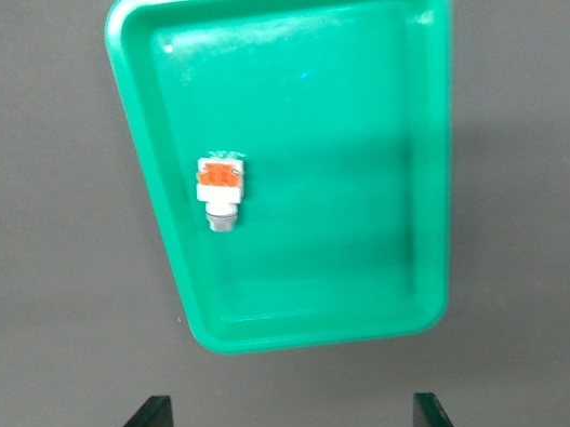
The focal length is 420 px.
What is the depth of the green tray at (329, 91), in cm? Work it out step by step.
Real span: about 26.5 cm
Opposite edges: (144, 176), (448, 176)
Span in pixels = 448 - 144 = 304 px
Depth = focal length * real span / span in pixels = 420 * 26.5 / 304 = 36.6 cm
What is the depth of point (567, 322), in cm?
47.7
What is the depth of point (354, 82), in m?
0.361
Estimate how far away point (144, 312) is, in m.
0.453
